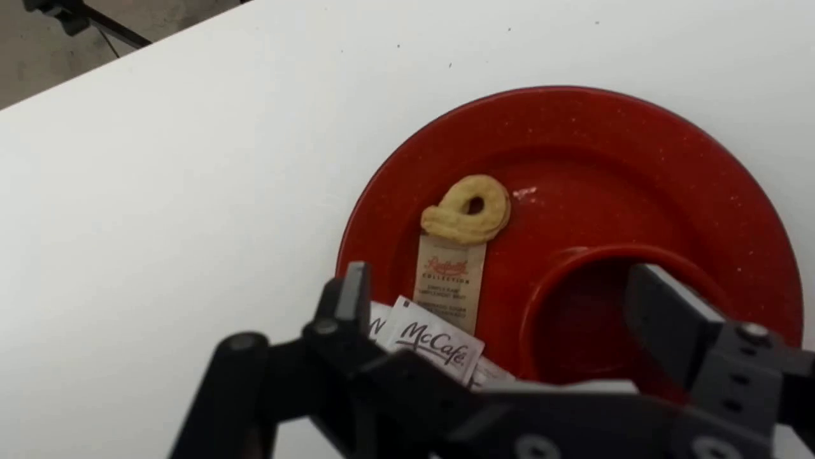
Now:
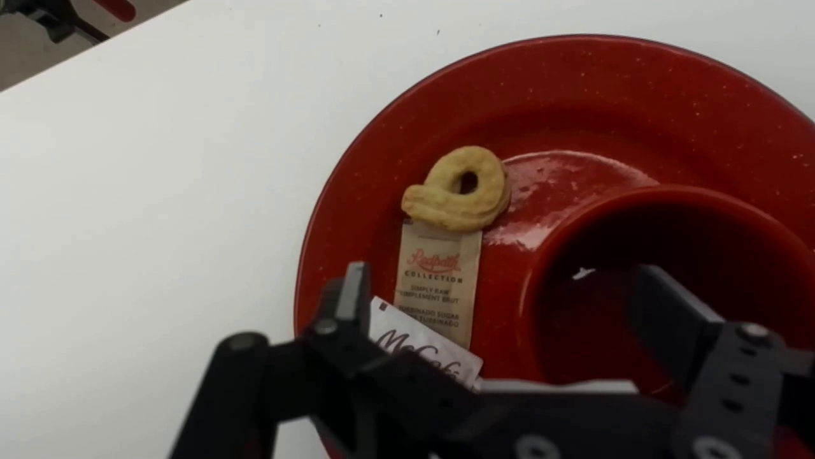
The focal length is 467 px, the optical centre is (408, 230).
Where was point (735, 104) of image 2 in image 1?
[692, 153]
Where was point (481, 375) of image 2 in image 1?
[483, 354]
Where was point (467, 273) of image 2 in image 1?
[473, 276]
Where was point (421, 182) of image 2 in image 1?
[437, 204]
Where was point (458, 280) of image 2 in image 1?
[466, 281]
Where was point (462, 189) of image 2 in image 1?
[470, 209]
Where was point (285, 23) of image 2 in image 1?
[311, 46]
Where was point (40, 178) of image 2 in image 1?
[87, 179]
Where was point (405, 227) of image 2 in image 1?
[422, 237]
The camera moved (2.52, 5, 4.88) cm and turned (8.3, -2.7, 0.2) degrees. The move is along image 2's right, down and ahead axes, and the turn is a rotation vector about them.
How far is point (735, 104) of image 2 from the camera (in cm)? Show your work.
Match in image 1: (692, 153)
Lens distortion: small
Corrected for the turn = (692, 153) rotated by (-8.3, 2.7, -0.2) degrees = (719, 219)
Parallax in y = 219 - 104 = 115 px
Pixels from centre = 219 - 230 = -11 px
Depth = (focal length · move down - pixels from centre · move ahead) / parallax = (467 · 5 - (-11) · 4.88) / 115 = (2335 - (-53.68)) / 115 = 2388.68 / 115 = 20.8 cm
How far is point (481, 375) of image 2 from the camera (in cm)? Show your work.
Match in image 1: (483, 354)
Lens distortion: small
Corrected for the turn = (483, 354) rotated by (-8.3, 2.7, -0.2) degrees = (511, 431)
Parallax in y = 431 - 375 = 56 px
Pixels from centre = 431 - 230 = 201 px
Depth = (focal length · move down - pixels from centre · move ahead) / parallax = (467 · 5 - 201 · 4.88) / 56 = (2335 - 980.88) / 56 = 1354.12 / 56 = 24.2 cm
